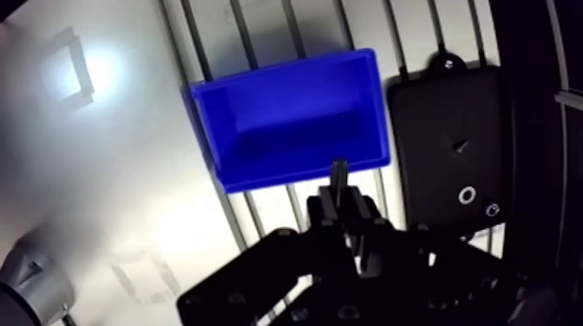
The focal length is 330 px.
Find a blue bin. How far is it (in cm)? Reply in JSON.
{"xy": [292, 114], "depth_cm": 34.3}
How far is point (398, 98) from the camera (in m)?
0.322
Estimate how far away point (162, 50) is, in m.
0.317
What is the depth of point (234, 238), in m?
0.394
